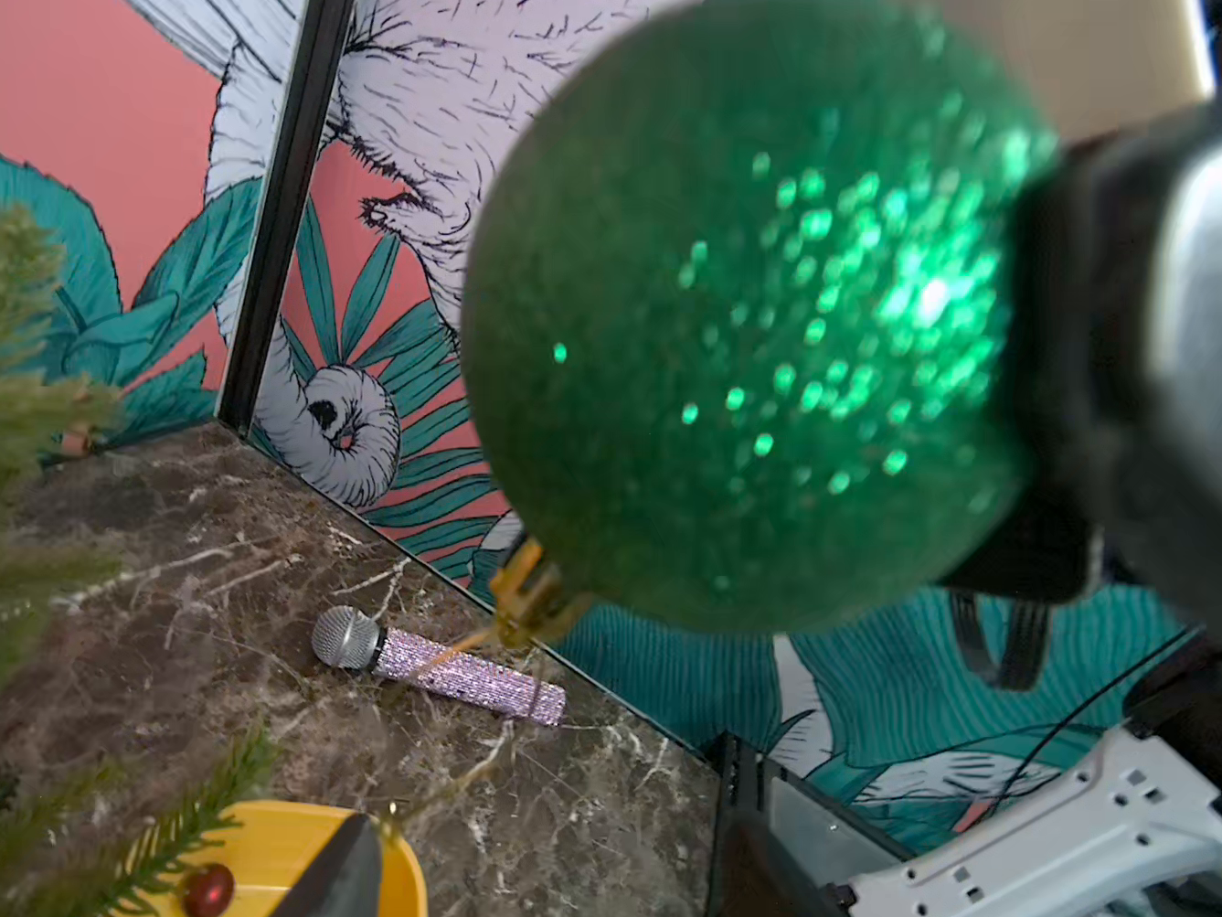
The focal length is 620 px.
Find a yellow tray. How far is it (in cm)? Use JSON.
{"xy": [267, 850], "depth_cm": 37.7}
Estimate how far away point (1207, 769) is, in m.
0.323
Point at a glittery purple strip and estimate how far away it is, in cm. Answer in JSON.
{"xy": [468, 679], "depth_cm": 57.0}
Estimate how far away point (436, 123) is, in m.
0.635
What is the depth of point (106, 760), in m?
0.412
